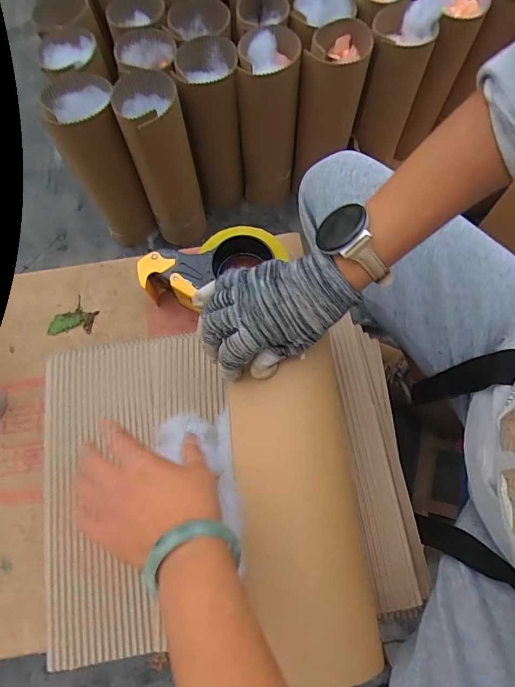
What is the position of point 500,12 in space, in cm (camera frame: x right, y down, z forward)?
(36.6, -49.9, 62.8)

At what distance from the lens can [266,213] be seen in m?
0.837

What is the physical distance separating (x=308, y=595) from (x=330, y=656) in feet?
0.127

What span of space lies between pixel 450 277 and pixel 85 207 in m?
0.683

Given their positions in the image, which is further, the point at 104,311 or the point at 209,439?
the point at 104,311

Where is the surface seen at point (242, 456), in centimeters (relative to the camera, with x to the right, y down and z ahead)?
(-1.2, 9.3, 34.4)

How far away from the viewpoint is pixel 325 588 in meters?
0.321

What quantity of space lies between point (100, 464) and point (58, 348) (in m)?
0.260

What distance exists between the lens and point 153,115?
54.5 cm

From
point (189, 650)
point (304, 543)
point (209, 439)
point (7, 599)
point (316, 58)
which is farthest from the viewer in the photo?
point (316, 58)

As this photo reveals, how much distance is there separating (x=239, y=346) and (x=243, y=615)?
0.174 metres

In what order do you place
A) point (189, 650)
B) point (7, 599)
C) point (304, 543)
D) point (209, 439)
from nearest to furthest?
1. point (189, 650)
2. point (304, 543)
3. point (209, 439)
4. point (7, 599)

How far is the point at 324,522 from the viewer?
353 millimetres

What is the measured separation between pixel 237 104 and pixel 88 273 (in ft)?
1.116

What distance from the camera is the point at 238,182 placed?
2.610 feet

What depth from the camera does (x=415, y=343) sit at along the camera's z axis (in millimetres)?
483

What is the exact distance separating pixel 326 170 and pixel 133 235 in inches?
16.70

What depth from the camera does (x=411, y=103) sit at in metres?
0.706

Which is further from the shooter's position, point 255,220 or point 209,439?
point 255,220

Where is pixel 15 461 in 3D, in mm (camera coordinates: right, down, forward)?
(-275, 135, 474)

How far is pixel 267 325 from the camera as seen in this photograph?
31.7 cm

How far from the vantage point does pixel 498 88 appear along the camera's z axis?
251mm

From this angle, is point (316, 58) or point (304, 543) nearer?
point (304, 543)
